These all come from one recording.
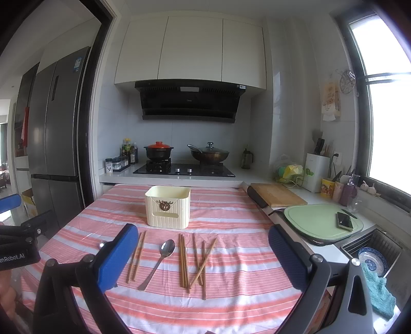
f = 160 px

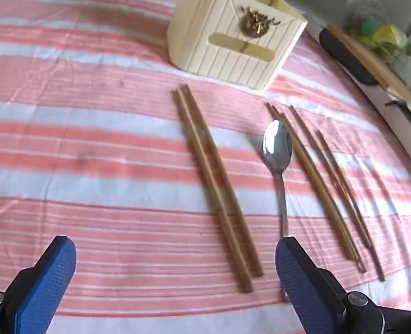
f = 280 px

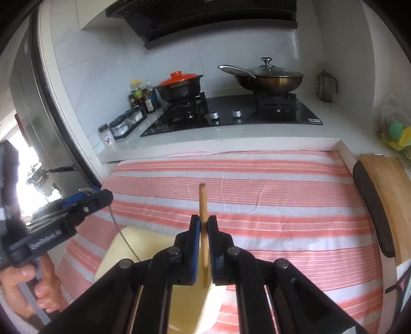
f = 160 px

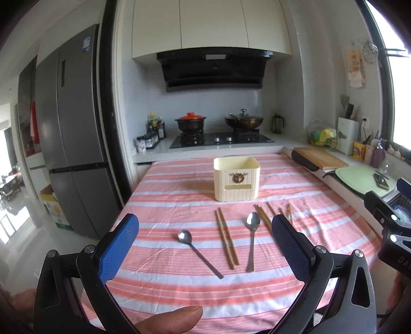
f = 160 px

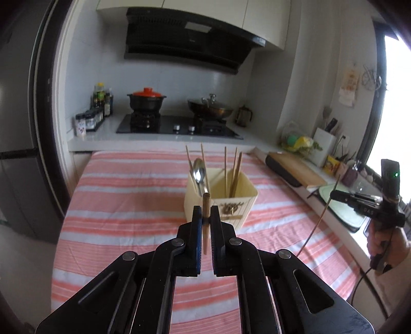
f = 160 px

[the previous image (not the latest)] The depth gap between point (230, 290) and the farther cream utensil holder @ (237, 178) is 10.5 inches.
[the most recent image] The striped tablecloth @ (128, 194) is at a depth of 17.1 inches.
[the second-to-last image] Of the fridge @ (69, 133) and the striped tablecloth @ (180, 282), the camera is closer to the striped tablecloth.
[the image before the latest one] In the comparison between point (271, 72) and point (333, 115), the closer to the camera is point (333, 115).
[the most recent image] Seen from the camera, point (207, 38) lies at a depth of 30.8 inches.
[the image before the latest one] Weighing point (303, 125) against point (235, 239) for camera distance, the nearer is point (235, 239).
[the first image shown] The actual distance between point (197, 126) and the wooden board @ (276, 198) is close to 41.7 inches.
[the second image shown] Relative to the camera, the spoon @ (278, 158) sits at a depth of 11.8 inches.
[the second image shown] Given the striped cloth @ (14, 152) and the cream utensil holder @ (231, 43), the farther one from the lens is the cream utensil holder.
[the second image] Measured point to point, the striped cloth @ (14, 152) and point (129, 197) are 4.0 inches apart.
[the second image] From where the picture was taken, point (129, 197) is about 8.3 inches away.
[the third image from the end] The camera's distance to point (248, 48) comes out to 25.2 inches.
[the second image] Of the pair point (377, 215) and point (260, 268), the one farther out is point (377, 215).
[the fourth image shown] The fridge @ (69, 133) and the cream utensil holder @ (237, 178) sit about 45.7 inches from each other.
